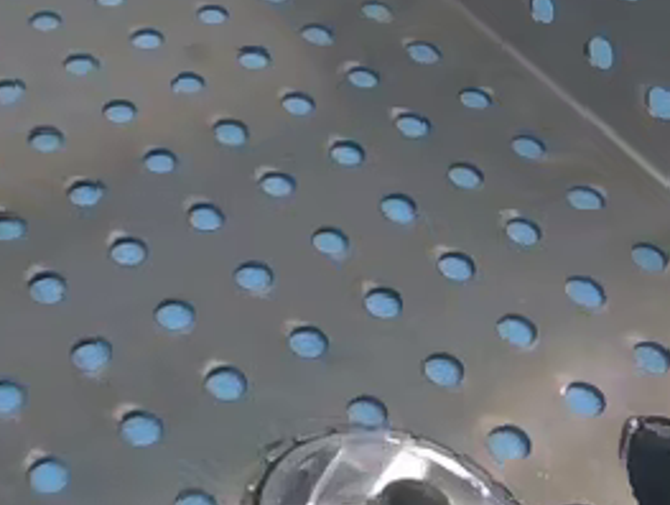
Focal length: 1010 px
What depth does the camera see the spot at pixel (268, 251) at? 21 centimeters
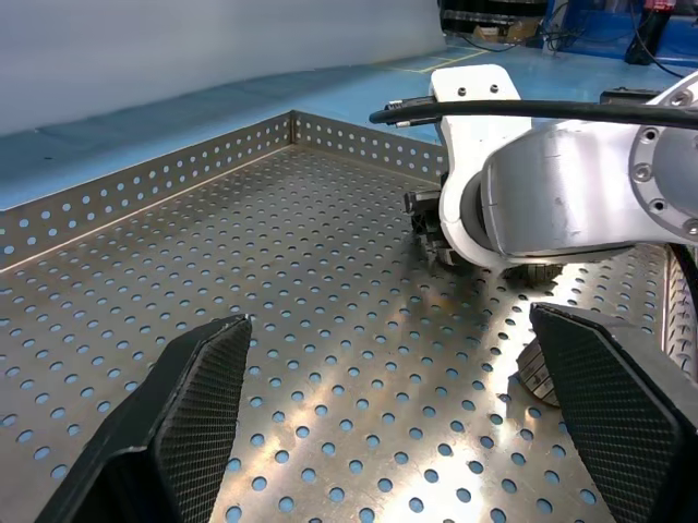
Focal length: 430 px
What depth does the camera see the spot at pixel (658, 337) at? 26 centimeters
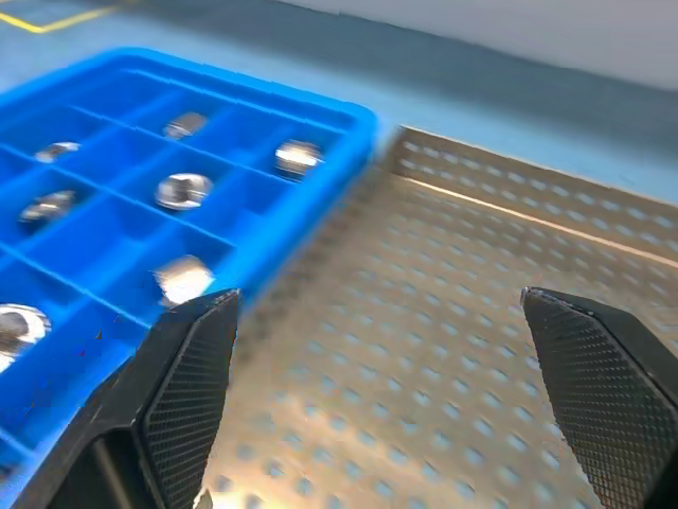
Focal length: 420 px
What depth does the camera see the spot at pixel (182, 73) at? 33 centimeters
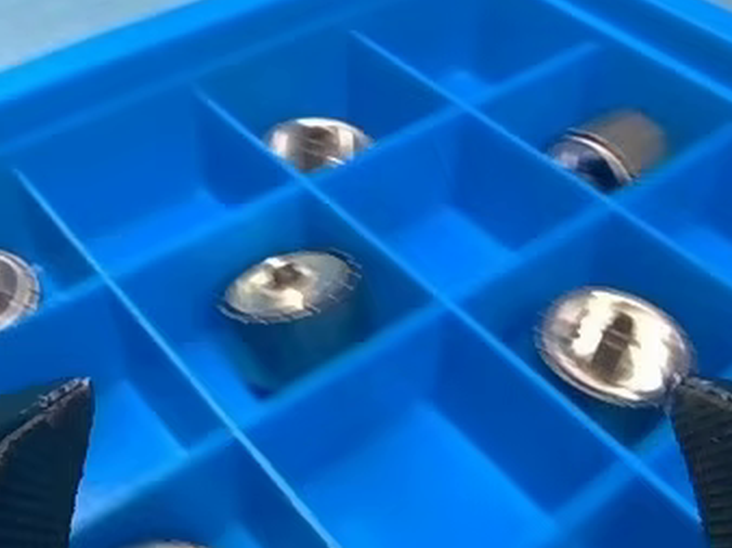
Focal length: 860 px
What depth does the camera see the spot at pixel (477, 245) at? 25 centimeters
